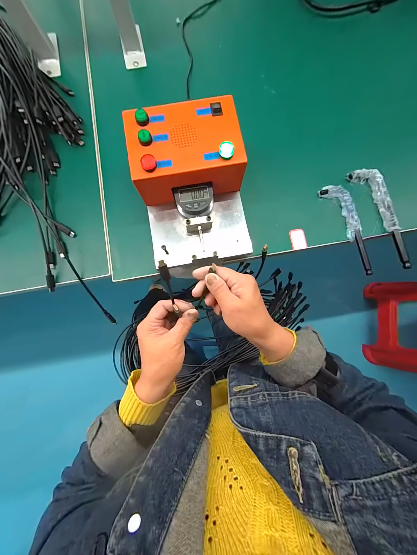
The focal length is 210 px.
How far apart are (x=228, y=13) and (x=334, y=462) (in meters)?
0.743

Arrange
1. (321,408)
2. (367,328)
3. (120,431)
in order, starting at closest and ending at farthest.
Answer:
(321,408)
(120,431)
(367,328)

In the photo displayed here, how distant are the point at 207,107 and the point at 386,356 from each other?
1.274m

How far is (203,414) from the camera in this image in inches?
8.74

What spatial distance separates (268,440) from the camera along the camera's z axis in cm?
16.7

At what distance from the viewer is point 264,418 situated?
0.666 ft

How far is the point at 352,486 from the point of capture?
0.461 ft

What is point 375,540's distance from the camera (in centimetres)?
11.5

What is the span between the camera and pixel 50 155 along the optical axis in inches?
13.80

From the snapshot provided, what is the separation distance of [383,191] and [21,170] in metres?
0.606

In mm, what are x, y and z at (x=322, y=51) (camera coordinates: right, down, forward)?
(237, -469, 425)

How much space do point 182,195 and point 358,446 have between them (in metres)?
0.325

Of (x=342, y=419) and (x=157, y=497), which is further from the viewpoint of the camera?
(x=342, y=419)

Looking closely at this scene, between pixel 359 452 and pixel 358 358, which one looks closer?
pixel 359 452

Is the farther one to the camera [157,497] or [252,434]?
[252,434]

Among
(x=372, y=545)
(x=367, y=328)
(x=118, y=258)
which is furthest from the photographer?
(x=367, y=328)

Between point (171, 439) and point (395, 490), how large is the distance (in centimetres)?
16.6

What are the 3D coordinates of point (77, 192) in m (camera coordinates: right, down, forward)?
(-0.223, -0.145, 0.350)

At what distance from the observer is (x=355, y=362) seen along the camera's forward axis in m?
1.180

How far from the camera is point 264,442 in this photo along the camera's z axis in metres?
0.167

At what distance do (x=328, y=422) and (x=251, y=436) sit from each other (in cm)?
7.1

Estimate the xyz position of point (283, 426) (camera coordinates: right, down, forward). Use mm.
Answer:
(70, 139, 192)

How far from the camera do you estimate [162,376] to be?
0.246 m
